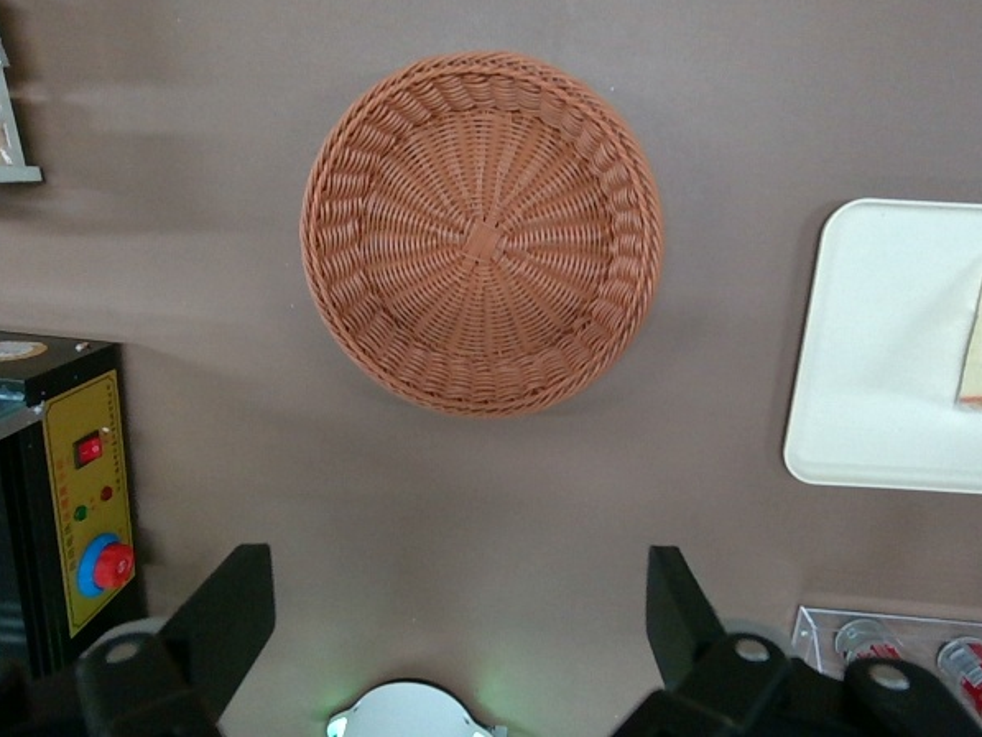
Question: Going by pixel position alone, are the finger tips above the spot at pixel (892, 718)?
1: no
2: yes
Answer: 2: yes

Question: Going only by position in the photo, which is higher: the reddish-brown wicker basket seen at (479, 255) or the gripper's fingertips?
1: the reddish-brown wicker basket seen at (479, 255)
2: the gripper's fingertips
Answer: 1: the reddish-brown wicker basket seen at (479, 255)

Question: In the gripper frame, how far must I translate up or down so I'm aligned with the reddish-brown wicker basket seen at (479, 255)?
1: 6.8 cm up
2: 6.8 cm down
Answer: 1: 6.8 cm up

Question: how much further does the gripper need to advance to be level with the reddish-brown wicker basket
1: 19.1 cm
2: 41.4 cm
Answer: 2: 41.4 cm

